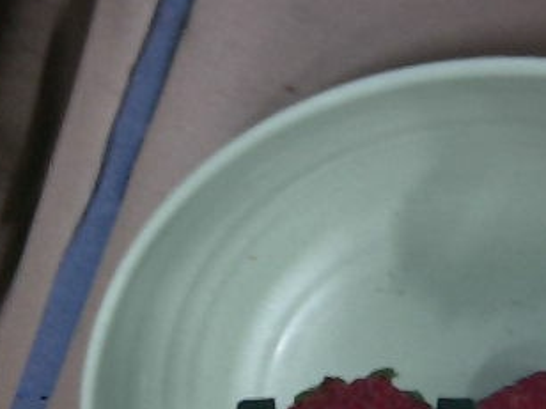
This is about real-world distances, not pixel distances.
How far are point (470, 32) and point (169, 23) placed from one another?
2.67 inches

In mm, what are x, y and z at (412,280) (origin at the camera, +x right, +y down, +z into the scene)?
(32, 17, 188)

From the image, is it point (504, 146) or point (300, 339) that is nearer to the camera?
point (504, 146)

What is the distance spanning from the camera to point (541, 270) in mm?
180

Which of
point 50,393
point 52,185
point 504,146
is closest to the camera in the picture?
point 504,146

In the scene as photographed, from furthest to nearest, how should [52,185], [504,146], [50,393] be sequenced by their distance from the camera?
[50,393] → [52,185] → [504,146]

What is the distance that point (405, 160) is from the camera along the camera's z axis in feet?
0.575

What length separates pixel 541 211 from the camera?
17.5 centimetres

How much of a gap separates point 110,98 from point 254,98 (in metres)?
0.036

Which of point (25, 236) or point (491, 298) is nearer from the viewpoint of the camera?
point (491, 298)

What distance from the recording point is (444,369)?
19.3cm

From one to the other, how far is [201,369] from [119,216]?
0.044 m

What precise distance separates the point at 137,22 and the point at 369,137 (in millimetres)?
63

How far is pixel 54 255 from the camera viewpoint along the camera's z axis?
22.0 cm

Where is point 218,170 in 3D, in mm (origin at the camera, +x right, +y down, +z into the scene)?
(-11, -7, 175)

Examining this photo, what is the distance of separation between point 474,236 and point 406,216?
0.015 m

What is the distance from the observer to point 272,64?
0.624ft

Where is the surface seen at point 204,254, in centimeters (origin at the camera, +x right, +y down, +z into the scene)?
(-1.6, 1.2, 19.2)

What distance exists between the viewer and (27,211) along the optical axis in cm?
21.8

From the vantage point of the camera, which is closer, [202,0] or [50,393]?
[202,0]

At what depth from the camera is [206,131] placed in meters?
0.199

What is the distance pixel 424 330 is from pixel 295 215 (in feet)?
0.134

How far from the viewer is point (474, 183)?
175 mm
